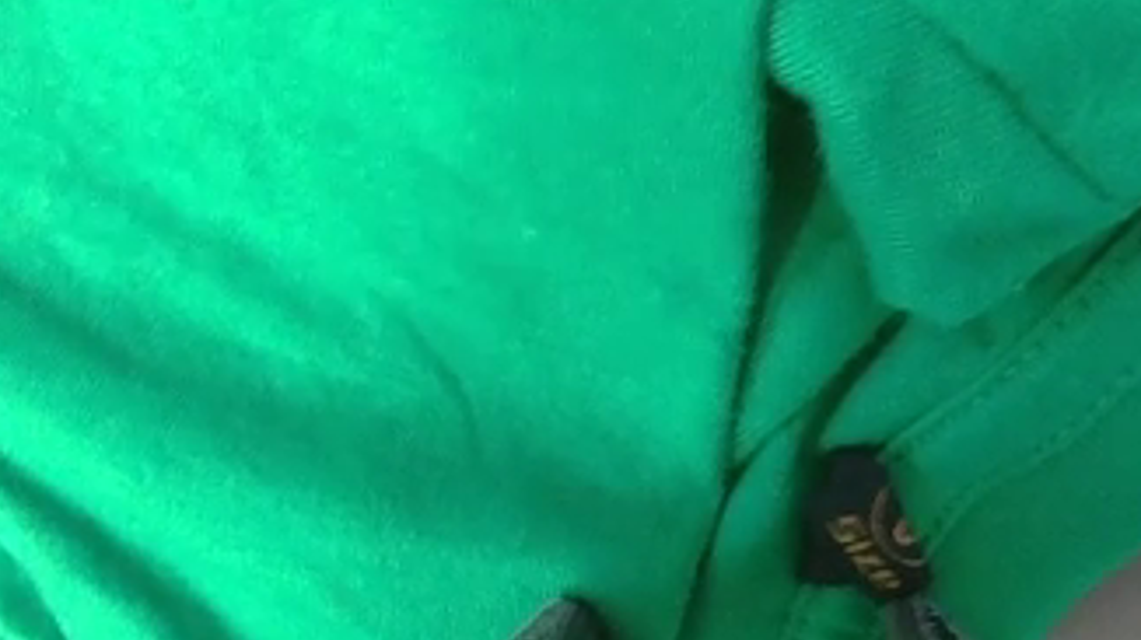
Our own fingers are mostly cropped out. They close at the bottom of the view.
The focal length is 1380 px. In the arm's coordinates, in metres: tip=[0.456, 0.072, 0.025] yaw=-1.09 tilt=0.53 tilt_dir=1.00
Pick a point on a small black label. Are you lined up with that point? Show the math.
Small black label: at (855, 519)
Going straight down, the gripper lands at: (754, 601)
Offset right in the image: about 0.013 m
Offset up in the image: about 0.014 m
Image right, in the arm's axes = (cos(yaw), sin(yaw)) = (cos(-1.09), sin(-1.09)) = (0.462, -0.887)
Image up, in the arm's axes = (-sin(yaw), cos(yaw)) = (0.887, 0.462)
Move = offset right * image right + offset up * image up = 0.013 * (0.462, -0.887) + 0.014 * (0.887, 0.462) = (0.018, -0.005) m
New position = tip + move = (0.456, 0.072) + (0.018, -0.005) = (0.474, 0.067) m
Distance to move = sqrt(0.018^2 + (-0.005)^2) = 0.019 m
Lined up (within 0.02 m)? 0.019 < 0.02, so yes
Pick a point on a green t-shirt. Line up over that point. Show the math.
Green t-shirt: at (180, 117)
Going straight down, the gripper lands at: (754, 601)
Offset right in the image: about -0.063 m
Offset up in the image: about 0.051 m
Image right, in the arm's axes = (cos(yaw), sin(yaw)) = (cos(-1.09), sin(-1.09)) = (0.462, -0.887)
Image up, in the arm's axes = (-sin(yaw), cos(yaw)) = (0.887, 0.462)
Move = offset right * image right + offset up * image up = -0.063 * (0.462, -0.887) + 0.051 * (0.887, 0.462) = (0.016, 0.079) m
New position = tip + move = (0.456, 0.072) + (0.016, 0.079) = (0.472, 0.151) m
Distance to move = sqrt(0.016^2 + 0.079^2) = 0.081 m
Already lined up (within 0.02 m)? 0.081 >= 0.02, so no
